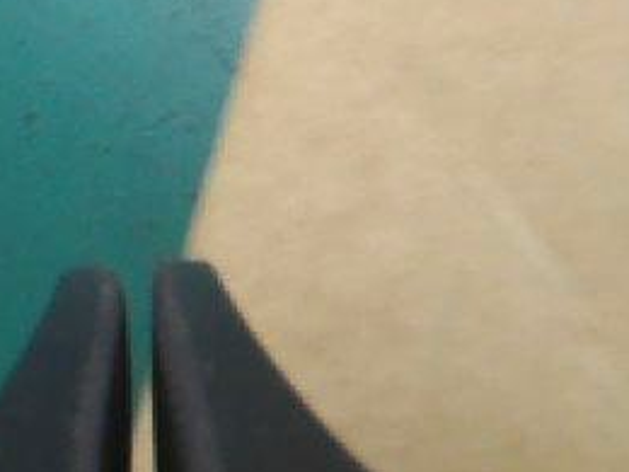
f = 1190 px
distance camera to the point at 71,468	0.083 m
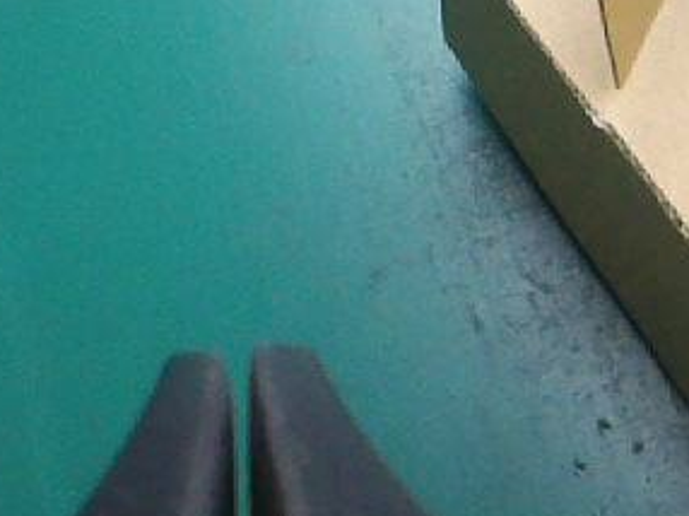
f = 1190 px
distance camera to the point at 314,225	0.386 m
